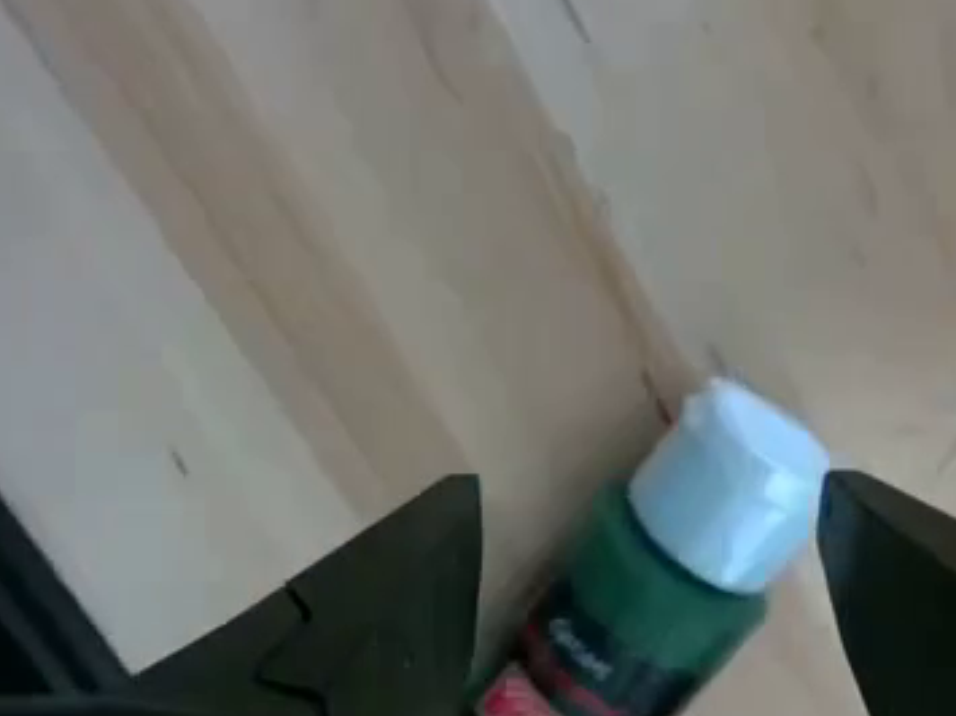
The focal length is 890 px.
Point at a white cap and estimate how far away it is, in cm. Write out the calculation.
Location: (733, 477)
Opposite edges: (682, 563), (786, 413)
Size in pixels = √((786 − 682)² + (563 − 413)²) = 183 px
Physical size ≈ 2.9 cm
Distance from the camera = focal length × physical size / size in pixels = 890 × 2.9 / 183 = 14.1 cm
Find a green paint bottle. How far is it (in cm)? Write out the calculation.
Location: (634, 633)
Opposite edges: (541, 587), (694, 697)
Size in pixels = √((694 − 541)² + (697 − 587)²) = 188 px
Physical size ≈ 3.0 cm
Distance from the camera = focal length × physical size / size in pixels = 890 × 3.0 / 188 = 14.2 cm
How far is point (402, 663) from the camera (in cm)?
7.5
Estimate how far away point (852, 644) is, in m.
0.108
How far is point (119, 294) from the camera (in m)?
0.164
